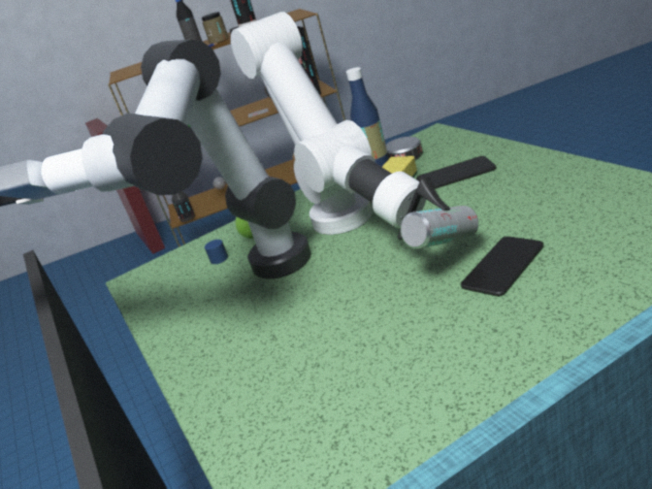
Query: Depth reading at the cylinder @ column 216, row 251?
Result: 120.2 centimetres
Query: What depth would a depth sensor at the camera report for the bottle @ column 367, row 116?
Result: 131.3 centimetres
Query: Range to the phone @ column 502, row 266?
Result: 94.4 centimetres
